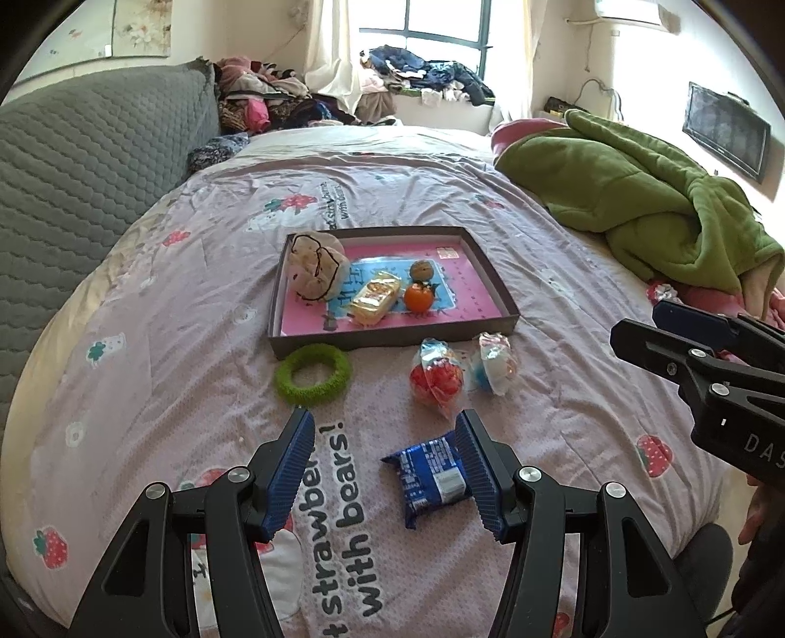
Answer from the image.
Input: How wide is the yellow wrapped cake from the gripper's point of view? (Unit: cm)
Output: 4.5 cm
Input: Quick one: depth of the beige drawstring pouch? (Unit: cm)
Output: 37.4 cm
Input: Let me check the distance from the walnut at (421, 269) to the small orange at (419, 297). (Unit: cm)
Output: 5.8 cm
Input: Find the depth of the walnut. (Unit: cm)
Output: 39.7 cm
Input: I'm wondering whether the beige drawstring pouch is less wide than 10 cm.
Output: Yes
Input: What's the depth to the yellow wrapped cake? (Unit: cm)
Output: 35.0 cm
